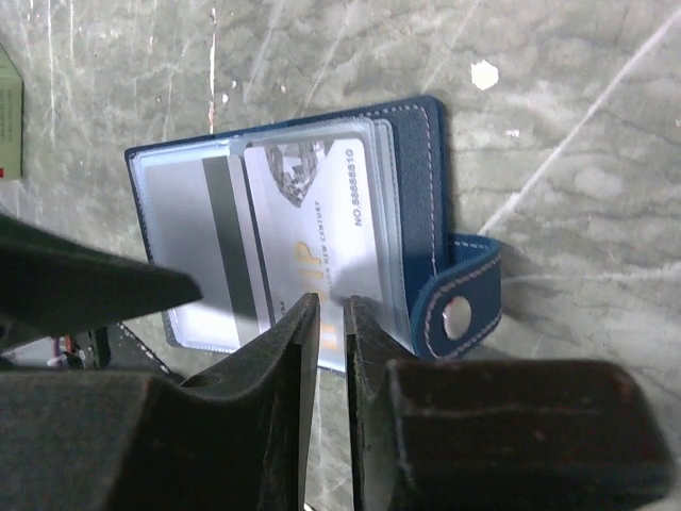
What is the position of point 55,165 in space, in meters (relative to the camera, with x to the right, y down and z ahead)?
(-0.228, -0.068, 0.322)

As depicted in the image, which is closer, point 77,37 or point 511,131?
point 511,131

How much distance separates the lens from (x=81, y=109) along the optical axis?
265 millimetres

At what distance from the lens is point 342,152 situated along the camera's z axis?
13.8 cm

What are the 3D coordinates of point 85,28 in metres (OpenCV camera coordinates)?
(-0.148, -0.126, 0.233)

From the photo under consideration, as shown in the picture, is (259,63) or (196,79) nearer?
(259,63)

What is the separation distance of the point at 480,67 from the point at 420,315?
67mm

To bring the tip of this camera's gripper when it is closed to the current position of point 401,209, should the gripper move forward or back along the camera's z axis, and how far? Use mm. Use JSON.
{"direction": "back", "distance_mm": 18}

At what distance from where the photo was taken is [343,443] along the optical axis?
0.192 metres

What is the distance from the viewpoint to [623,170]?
3.80 inches

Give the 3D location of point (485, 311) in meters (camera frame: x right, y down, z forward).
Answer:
(0.038, 0.016, 0.116)

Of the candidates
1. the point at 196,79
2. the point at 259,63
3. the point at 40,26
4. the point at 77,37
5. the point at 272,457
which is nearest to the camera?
the point at 272,457

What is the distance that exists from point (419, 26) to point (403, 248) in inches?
2.55

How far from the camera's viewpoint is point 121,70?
0.222m

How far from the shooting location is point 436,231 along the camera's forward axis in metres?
0.126

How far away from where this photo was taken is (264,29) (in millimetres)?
152

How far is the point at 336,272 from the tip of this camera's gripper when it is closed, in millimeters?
10

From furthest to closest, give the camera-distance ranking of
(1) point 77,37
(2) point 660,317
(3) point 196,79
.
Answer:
(1) point 77,37 → (3) point 196,79 → (2) point 660,317

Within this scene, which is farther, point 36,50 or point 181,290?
point 36,50

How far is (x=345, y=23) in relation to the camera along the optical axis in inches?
5.15

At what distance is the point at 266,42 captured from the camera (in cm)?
15.3

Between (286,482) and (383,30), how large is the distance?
0.121 metres

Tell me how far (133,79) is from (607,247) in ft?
0.750

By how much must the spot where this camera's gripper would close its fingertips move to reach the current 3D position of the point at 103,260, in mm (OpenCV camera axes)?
(-89, -14, 7)

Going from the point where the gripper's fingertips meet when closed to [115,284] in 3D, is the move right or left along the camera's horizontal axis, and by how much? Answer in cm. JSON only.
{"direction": "left", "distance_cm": 8.6}

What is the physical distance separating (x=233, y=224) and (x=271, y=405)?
0.123 m

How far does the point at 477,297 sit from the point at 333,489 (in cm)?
14.8
